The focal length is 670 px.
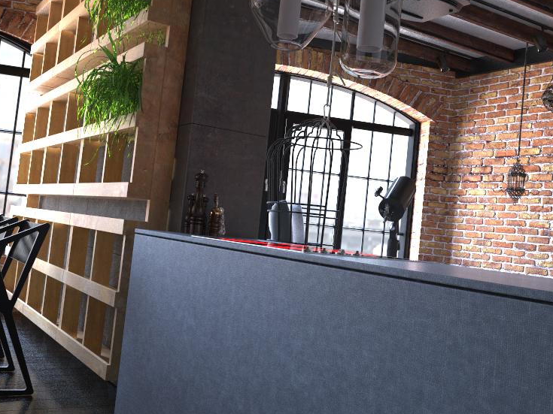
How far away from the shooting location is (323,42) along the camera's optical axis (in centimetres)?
625

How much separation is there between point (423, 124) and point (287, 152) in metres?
1.42

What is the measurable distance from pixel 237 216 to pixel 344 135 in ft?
11.8

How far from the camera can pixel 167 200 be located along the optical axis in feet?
10.3

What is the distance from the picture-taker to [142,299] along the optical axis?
9.04ft

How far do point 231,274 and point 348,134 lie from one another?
466 centimetres

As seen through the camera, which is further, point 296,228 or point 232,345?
point 296,228

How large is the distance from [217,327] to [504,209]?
4.41 meters

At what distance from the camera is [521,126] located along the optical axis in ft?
18.2

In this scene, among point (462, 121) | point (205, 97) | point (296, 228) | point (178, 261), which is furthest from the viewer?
point (462, 121)

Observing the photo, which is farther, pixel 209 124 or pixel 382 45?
pixel 209 124

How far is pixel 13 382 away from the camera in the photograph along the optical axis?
3420 millimetres

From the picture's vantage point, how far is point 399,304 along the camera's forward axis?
4.77 feet

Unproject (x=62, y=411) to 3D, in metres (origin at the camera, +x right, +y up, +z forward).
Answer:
(-0.95, -0.91, 3.01)

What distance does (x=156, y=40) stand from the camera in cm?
343

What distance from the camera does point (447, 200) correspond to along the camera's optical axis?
655 cm

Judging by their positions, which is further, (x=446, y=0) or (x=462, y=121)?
(x=462, y=121)

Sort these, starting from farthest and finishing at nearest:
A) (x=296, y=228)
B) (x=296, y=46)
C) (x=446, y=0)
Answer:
(x=296, y=228)
(x=446, y=0)
(x=296, y=46)

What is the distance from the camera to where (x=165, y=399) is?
2.45 metres

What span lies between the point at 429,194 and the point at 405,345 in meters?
5.28

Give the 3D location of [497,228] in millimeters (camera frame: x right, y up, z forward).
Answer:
(1996, -196, 5989)

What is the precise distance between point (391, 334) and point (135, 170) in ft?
6.22

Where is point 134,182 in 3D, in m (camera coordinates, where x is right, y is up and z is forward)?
(-0.65, 0.11, 3.07)
